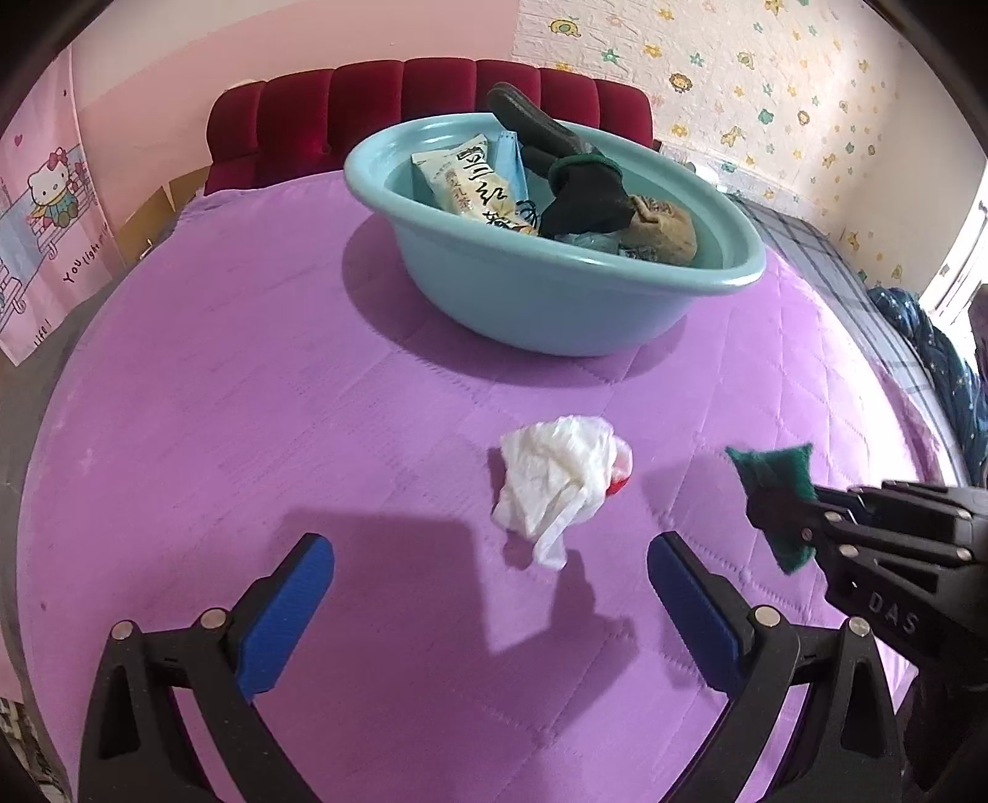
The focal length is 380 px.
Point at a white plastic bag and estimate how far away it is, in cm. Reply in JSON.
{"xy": [564, 464], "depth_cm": 14.5}
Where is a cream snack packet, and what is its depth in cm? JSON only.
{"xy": [468, 188], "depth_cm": 20.1}
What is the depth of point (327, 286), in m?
0.237
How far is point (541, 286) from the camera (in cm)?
15.4
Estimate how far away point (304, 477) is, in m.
0.166
